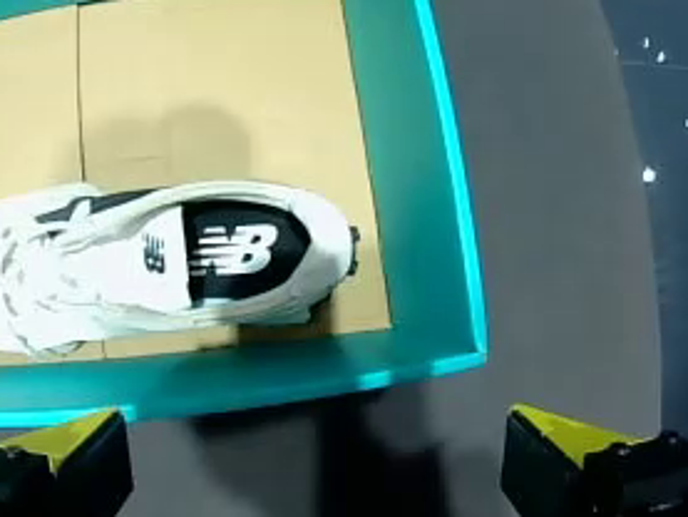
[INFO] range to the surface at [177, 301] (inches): 10.1
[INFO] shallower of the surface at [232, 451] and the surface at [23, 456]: surface at [23, 456]
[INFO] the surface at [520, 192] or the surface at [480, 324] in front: surface at [480, 324]
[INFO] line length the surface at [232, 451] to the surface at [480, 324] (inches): 8.4
